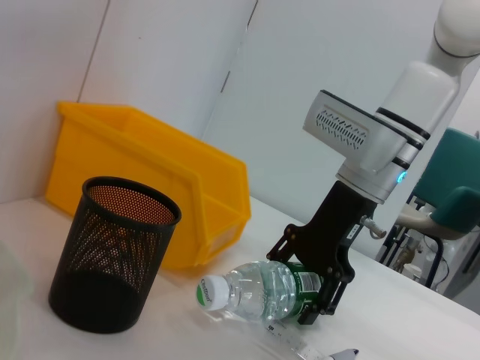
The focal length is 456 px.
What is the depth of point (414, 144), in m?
0.433
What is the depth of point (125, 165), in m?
0.481
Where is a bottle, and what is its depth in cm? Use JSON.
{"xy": [259, 291], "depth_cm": 44.3}
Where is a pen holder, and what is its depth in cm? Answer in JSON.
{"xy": [113, 254], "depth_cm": 35.0}
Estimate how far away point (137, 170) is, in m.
0.476
